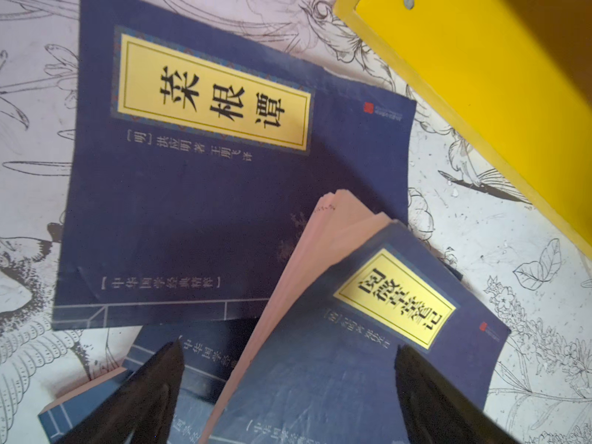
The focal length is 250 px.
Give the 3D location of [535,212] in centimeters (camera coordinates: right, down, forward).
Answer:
(22.5, -0.9, 24.2)

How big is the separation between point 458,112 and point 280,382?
0.711 feet

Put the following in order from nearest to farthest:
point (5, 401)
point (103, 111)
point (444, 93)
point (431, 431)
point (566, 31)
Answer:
point (431, 431) → point (103, 111) → point (5, 401) → point (444, 93) → point (566, 31)

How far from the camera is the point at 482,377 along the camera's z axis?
185 millimetres

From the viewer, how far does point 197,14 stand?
149 mm

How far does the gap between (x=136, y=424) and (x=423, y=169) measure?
0.218 metres

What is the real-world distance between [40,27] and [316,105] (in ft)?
0.500

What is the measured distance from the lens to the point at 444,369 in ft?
0.548

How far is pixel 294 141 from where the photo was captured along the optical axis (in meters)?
0.138

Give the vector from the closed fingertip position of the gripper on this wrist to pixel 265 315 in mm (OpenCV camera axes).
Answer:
(-10, -10, 18)

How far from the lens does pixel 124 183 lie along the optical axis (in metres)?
0.107

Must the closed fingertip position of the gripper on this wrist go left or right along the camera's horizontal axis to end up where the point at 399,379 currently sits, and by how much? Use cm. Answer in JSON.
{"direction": "right", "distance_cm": 4.2}

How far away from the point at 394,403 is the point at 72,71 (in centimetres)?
25.4

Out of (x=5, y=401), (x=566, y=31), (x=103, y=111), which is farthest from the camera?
(x=566, y=31)

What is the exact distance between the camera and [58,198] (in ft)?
0.429

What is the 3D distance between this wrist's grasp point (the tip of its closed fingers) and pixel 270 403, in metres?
0.038

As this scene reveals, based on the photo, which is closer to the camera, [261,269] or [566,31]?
[261,269]

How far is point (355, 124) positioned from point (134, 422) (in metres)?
0.159

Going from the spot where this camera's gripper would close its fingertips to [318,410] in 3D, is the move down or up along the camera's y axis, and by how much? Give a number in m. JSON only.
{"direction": "down", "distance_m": 0.041}

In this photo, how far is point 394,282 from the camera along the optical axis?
12.3cm

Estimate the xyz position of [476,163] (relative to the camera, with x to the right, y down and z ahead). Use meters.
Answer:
(0.155, -0.048, 0.219)

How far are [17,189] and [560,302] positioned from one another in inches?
17.10

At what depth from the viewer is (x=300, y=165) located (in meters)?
0.140

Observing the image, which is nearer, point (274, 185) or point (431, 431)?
point (431, 431)

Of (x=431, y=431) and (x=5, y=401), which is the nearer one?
(x=431, y=431)

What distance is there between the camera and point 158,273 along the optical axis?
111mm

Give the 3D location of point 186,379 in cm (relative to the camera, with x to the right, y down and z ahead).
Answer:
(-5.3, 7.0, 11.9)
